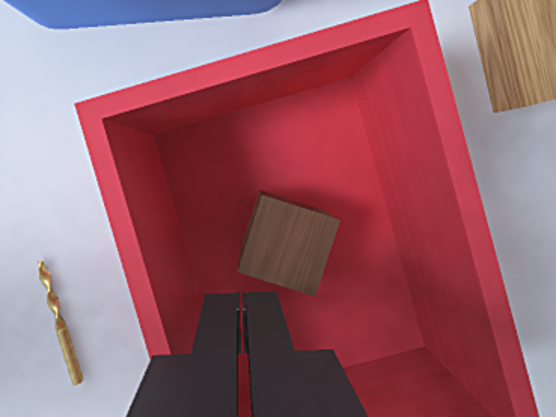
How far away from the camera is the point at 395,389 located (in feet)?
0.624

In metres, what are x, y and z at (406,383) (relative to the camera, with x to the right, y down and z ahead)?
(0.059, 0.083, 0.193)

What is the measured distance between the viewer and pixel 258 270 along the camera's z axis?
167 millimetres

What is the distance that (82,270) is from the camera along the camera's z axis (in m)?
0.199

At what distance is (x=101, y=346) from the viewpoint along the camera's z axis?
0.673ft

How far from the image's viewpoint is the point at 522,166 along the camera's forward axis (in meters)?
0.214

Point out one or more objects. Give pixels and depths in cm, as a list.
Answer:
- block (287,243): 16.7 cm
- bin (387,255): 21.0 cm

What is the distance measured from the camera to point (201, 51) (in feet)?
0.623

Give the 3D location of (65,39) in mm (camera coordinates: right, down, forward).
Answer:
(-118, -93, 182)

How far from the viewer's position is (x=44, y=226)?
0.194m

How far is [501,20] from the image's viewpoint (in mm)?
183
